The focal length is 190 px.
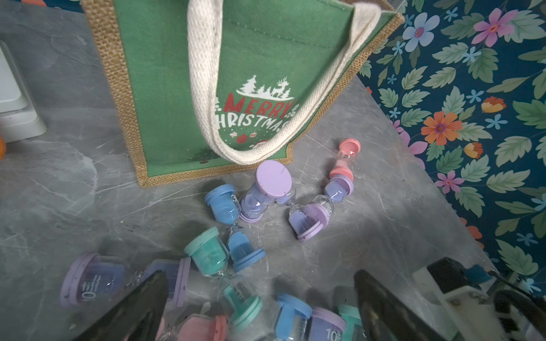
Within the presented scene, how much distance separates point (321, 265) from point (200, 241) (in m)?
0.189

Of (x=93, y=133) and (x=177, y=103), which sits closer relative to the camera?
(x=177, y=103)

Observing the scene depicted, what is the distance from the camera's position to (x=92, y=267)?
17.4 centimetres

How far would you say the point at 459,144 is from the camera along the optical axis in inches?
20.69

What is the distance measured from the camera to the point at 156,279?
8.4 cm

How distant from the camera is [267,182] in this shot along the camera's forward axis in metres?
0.210

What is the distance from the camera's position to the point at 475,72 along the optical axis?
1.560 feet

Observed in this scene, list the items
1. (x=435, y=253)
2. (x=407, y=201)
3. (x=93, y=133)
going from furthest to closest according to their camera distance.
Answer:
(x=407, y=201)
(x=435, y=253)
(x=93, y=133)

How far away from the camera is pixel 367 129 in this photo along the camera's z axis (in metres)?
0.530

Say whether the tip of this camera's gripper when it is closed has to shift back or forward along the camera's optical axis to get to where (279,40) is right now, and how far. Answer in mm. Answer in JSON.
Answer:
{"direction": "forward", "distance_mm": 45}

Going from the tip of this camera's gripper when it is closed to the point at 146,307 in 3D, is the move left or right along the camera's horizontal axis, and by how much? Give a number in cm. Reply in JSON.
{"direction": "left", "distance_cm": 4.7}

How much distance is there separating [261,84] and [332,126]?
354mm

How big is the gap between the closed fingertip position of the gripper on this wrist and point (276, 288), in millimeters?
188

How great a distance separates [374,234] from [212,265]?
0.307m

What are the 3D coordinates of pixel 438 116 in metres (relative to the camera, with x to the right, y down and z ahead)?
(0.507, -0.150, 0.552)

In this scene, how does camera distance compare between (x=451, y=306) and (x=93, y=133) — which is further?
(x=93, y=133)

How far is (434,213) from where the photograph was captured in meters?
0.462

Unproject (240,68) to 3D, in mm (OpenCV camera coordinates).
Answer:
(-19, -77, 152)

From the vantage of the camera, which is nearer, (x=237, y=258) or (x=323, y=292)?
(x=237, y=258)

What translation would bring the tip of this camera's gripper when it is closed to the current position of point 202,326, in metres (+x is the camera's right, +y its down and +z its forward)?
(-0.061, 0.094, 0.094)

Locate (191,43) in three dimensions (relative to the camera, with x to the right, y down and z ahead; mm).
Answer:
(-40, -66, 105)

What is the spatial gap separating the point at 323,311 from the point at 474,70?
2.140 feet

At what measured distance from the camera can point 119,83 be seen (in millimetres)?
134

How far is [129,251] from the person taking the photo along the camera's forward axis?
217mm

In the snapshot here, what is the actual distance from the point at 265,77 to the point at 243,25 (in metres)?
0.047

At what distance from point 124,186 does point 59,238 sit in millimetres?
75

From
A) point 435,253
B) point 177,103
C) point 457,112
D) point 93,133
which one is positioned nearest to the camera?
point 177,103
